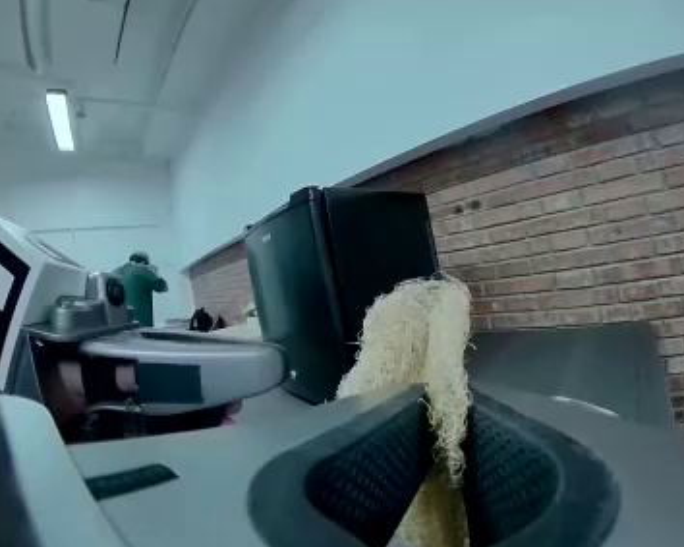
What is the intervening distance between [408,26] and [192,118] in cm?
299.7

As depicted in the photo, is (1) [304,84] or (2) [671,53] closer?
(2) [671,53]

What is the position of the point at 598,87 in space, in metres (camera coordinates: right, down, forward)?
(0.616, -0.477, 0.453)

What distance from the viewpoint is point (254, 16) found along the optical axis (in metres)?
1.749

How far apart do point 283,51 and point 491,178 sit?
146.1 cm

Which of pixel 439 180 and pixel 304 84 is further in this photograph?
pixel 304 84

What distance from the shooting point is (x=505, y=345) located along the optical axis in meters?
0.757

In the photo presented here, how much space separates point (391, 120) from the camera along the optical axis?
37.11 inches

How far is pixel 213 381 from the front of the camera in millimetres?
152

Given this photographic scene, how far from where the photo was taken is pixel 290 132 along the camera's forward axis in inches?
57.13

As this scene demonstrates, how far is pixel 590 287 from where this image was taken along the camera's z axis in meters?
0.629

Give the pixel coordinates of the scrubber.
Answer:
(416, 368)

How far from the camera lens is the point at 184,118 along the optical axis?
332.2 cm

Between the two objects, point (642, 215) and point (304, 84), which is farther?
point (304, 84)

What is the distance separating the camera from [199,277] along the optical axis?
11.557 feet

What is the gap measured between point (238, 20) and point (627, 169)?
8.722 ft

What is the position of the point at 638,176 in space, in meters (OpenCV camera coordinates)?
(0.756, -0.245, 0.471)

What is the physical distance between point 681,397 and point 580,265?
1.706ft
